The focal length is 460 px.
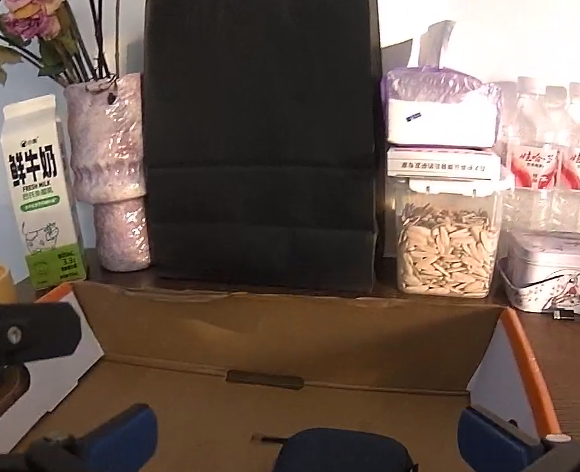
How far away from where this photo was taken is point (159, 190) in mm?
511

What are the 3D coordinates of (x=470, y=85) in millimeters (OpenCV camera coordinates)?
(153, -134, 367)

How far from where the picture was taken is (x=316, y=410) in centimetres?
28.7

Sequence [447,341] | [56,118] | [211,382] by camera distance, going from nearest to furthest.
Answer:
[447,341] < [211,382] < [56,118]

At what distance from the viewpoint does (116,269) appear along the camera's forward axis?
560mm

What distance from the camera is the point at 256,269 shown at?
0.500 metres

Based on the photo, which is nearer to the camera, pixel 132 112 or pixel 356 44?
pixel 356 44

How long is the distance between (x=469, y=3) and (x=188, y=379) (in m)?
0.485

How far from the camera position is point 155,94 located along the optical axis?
479 millimetres

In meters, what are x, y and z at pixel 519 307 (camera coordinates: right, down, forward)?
(0.221, 0.064, 0.405)

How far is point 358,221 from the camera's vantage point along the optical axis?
448 mm

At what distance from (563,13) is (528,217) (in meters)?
0.251

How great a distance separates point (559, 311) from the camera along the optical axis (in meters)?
0.388

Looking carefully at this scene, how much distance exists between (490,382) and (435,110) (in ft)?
0.777

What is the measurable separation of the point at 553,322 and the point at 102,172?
0.506 meters

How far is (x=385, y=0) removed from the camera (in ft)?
1.576

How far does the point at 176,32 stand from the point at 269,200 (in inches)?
8.36

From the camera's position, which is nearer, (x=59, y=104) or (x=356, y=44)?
(x=356, y=44)

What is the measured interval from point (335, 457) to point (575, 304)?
315 mm

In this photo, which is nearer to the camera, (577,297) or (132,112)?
(577,297)

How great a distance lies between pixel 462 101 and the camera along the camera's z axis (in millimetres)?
373

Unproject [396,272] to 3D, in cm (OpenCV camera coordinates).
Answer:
(11.2, 3.7, 48.0)

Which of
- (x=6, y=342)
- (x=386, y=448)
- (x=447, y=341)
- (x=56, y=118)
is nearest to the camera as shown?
(x=6, y=342)
